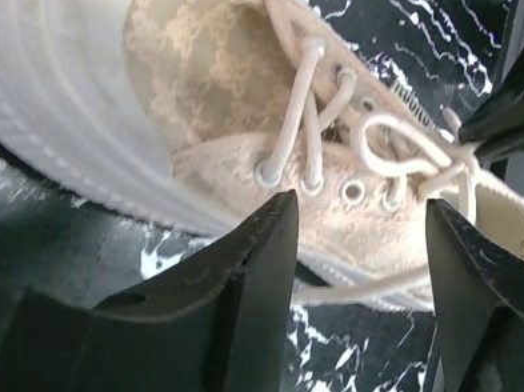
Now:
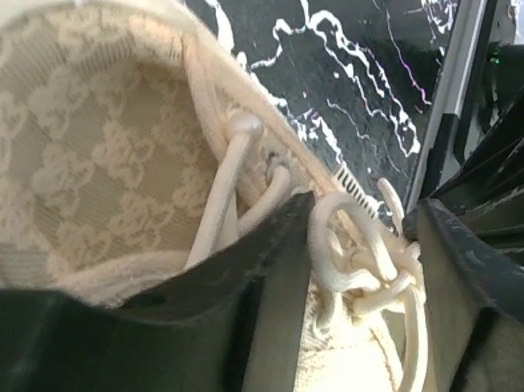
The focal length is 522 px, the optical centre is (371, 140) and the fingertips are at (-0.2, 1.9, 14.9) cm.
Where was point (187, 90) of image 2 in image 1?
[269, 23]
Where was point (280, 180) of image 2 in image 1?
[347, 86]
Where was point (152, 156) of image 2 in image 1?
[250, 76]
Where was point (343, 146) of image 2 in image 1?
[414, 84]
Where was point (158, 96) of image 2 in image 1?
[250, 33]
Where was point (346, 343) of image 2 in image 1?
[411, 216]
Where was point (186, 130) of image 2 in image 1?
[272, 57]
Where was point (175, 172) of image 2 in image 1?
[267, 88]
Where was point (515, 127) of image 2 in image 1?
out of view
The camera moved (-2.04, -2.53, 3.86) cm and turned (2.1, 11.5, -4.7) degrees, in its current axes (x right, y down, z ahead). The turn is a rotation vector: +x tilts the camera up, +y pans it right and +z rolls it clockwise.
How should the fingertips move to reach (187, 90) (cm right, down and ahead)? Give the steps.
Match in image 1: (269, 23)
Lens distortion: small
Without the rotation = (269, 23) rotated by (-2.1, -11.5, 4.7) degrees = (166, 24)
Shift in y = 24 - 90 = -66 px
Pixels from centre = 24 - 140 = -116 px
Depth = (focal length * move down - pixels from centre * move ahead) / shift = (522 * (-2.53) - (-116) * 3.86) / (-66) = (-1320.66 - (-447.76)) / (-66) = -872.9 / (-66) = 13.2 cm
Right of the camera = (x - centre x) * depth / focal length = (187 - 371) * 13.2 / 522 = -4.7 cm
Down from the camera = (y - centre y) * depth / focal length = (90 - 140) * 13.2 / 522 = -1.3 cm
Offset = (right, down, depth) - fingertips = (-4.7, -1.3, 13.2) - (-0.2, 1.9, 14.9) = (-4.5, -3.2, -1.7) cm
Is that point where the fingertips would close? no
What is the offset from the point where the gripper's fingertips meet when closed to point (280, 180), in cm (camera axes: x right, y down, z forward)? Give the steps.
Match in image 1: (347, 86)
Lens distortion: small
Without the rotation = (347, 86) rotated by (-2.1, -11.5, 4.7) degrees = (244, 98)
Shift in y = 98 - 180 = -82 px
Pixels from centre = 98 - 140 = -42 px
Depth = (focal length * move down - pixels from centre * move ahead) / shift = (522 * (-2.53) - (-42) * 3.86) / (-82) = (-1320.66 - (-162.12)) / (-82) = -1158.54 / (-82) = 14.1 cm
Right of the camera = (x - centre x) * depth / focal length = (280 - 371) * 14.1 / 522 = -2.5 cm
Down from the camera = (y - centre y) * depth / focal length = (180 - 140) * 14.1 / 522 = 1.1 cm
Offset = (right, down, depth) - fingertips = (-2.5, 1.1, 14.1) - (-0.2, 1.9, 14.9) = (-2.3, -0.8, -0.8) cm
Is that point where the fingertips would close? maybe
